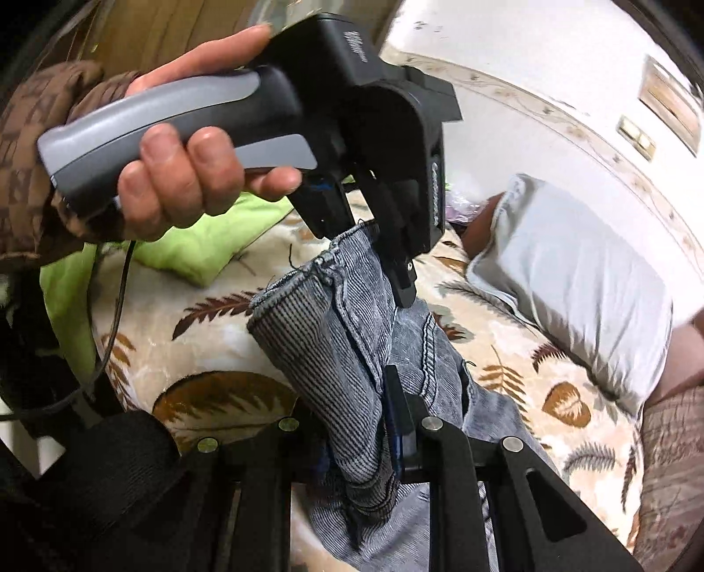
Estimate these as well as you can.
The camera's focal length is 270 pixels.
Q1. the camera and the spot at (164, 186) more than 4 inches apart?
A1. No.

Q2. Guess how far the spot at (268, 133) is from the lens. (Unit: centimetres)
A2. 9 centimetres.

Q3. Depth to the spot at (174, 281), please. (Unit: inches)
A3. 10 inches.

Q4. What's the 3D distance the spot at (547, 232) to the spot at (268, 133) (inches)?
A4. 24 inches.

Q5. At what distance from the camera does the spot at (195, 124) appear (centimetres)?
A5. 6 centimetres.

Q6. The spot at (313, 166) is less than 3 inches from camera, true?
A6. No.

